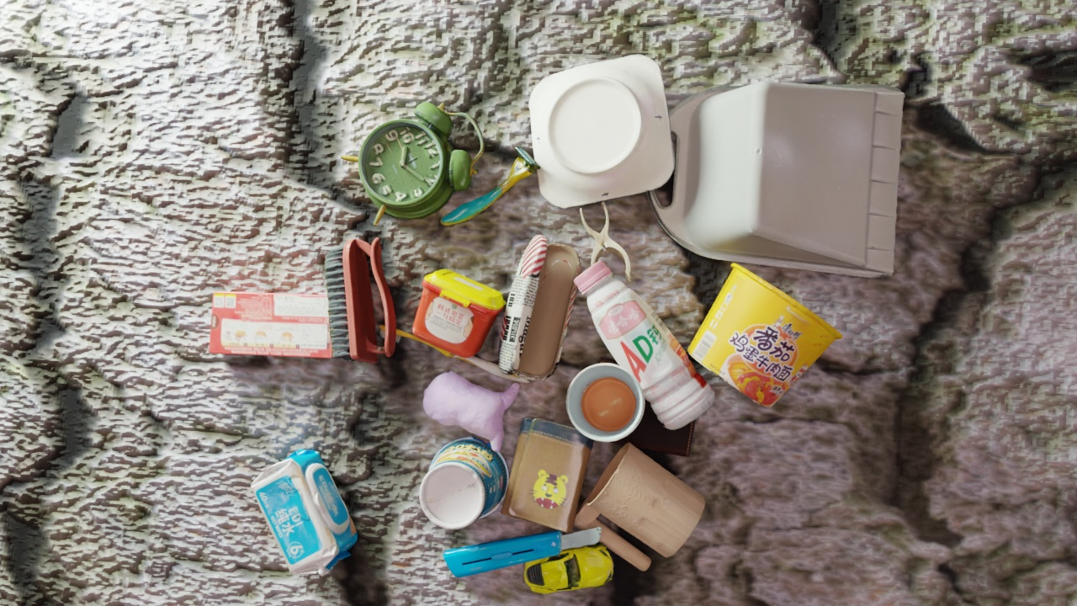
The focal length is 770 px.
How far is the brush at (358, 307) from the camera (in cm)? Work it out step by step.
Opposite edges: (356, 238), (365, 361)
Actual size across the view ≈ 14.4 cm
Size in pixels = √((365 − 356)² + (361 − 238)²) = 123 px
Distance = focal length × actual size ÷ size in pixels = 770 × 14.4 ÷ 123 = 90.1 cm
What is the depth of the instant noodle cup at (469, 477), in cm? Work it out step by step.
Opposite edges: (463, 437), (463, 527)
Actual size across the view ≈ 10.0 cm
Size in pixels = 527 − 437 = 90 px
Distance = focal length × actual size ÷ size in pixels = 770 × 10.0 ÷ 90 = 85.6 cm
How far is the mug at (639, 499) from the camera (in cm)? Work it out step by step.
Opposite edges: (598, 481), (685, 541)
Actual size across the view ≈ 11.9 cm
Size in pixels = √((685 − 598)² + (541 − 481)²) = 106 px
Distance = focal length × actual size ÷ size in pixels = 770 × 11.9 ÷ 106 = 86.4 cm
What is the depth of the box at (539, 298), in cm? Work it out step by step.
Opposite edges: (556, 243), (521, 378)
Actual size across the view ≈ 15.7 cm
Size in pixels = √((556 − 521)² + (378 − 243)²) = 139 px
Distance = focal length × actual size ÷ size in pixels = 770 × 15.7 ÷ 139 = 87.0 cm
